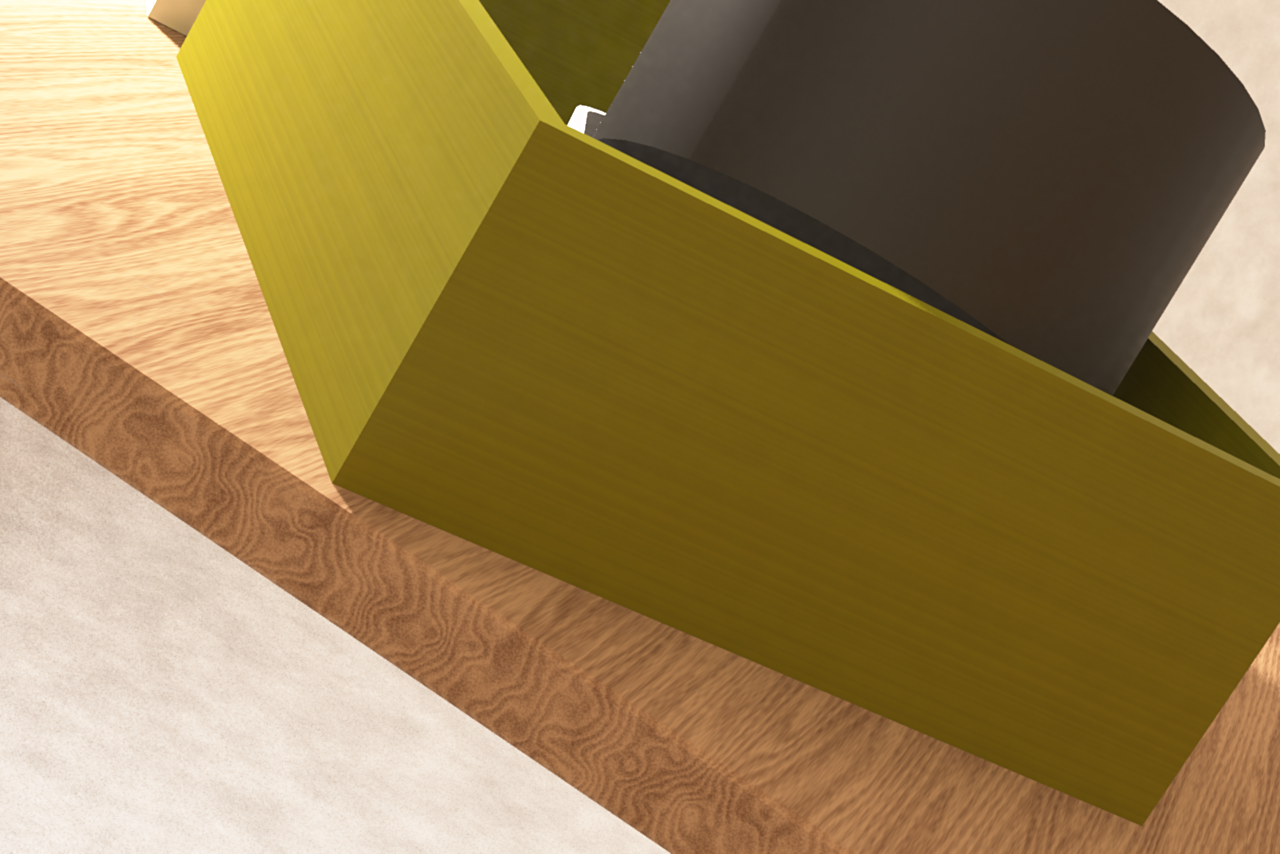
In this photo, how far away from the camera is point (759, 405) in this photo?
875 millimetres

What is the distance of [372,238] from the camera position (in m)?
0.905

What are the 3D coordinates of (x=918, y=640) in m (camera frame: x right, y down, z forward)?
(0.085, 0.065, 0.923)

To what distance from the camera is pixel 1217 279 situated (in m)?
3.881

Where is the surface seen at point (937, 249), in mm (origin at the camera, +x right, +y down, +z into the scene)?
(91, -54, 919)

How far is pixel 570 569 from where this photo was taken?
2.894 ft

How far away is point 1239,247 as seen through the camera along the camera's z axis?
12.691 feet

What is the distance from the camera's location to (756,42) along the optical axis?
0.944 m

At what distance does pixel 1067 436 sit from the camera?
2.971ft

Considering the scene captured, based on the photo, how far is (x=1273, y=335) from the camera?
12.530 feet

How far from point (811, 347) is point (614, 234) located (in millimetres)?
71

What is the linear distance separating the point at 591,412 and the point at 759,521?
0.065m

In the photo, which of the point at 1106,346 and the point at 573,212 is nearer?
the point at 573,212

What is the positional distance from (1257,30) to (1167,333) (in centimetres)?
40.8

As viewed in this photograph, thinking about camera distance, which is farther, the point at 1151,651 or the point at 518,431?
the point at 1151,651

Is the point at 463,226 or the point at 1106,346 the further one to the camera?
the point at 1106,346

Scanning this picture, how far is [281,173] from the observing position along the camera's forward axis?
1013mm

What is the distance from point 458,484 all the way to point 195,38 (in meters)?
0.387

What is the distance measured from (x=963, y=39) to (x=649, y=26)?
32.9 cm

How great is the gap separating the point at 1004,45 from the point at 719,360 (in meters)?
0.144

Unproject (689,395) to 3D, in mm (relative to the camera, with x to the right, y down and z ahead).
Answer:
(14, -9, 868)
